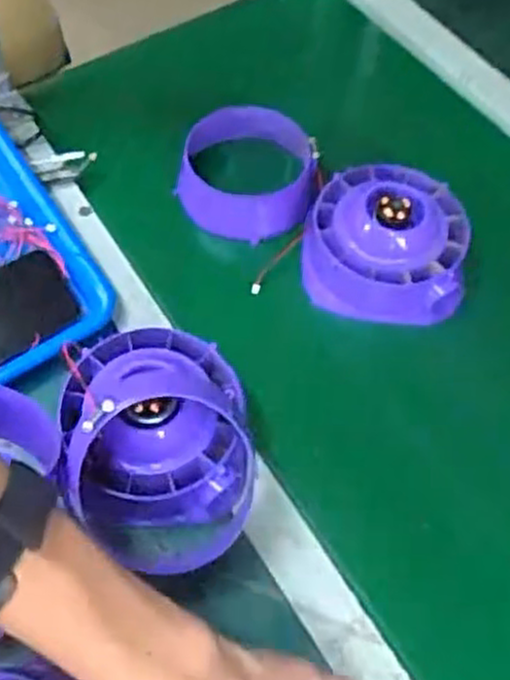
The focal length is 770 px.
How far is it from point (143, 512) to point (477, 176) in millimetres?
473

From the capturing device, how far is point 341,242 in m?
0.65

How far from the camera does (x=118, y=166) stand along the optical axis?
92.0 cm

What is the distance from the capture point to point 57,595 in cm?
32.9

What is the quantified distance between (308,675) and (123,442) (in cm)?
18.7

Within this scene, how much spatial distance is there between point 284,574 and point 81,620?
229 millimetres

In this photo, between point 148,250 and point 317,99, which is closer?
point 317,99

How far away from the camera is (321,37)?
835 mm

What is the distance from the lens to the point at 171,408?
522mm

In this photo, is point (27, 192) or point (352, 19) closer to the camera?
point (27, 192)

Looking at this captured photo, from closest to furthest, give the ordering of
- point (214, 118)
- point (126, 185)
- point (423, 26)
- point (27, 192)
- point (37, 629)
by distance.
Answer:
point (37, 629), point (27, 192), point (214, 118), point (423, 26), point (126, 185)

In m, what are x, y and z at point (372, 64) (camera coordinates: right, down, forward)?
(0.127, -0.297, 0.811)

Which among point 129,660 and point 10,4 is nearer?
point 129,660

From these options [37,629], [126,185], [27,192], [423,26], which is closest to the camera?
[37,629]

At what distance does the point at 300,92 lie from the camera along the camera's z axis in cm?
85.1

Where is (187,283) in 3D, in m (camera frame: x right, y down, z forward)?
(-0.085, -0.071, 0.953)

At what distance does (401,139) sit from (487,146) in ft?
0.31

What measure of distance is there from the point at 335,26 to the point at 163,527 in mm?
573

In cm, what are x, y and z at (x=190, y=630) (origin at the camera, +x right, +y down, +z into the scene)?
(-2.9, 12.8, 35.7)

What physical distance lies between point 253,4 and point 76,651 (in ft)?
2.51

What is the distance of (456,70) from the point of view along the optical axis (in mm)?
773

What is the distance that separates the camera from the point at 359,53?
32.20 inches

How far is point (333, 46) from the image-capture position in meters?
0.83
